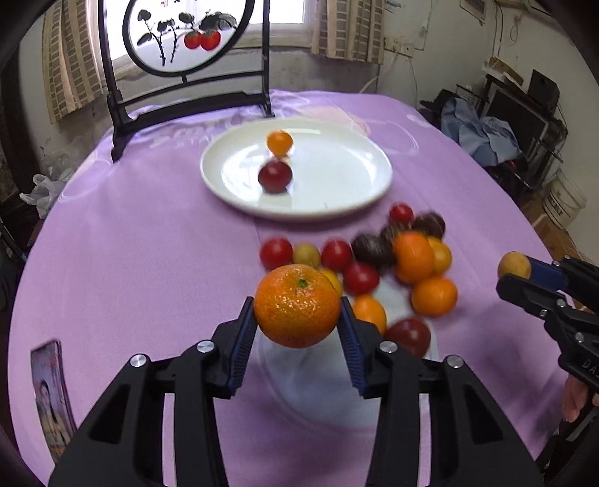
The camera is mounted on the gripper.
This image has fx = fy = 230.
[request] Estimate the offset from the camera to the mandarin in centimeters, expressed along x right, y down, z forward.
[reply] (0.1, 2.6, 9.9)
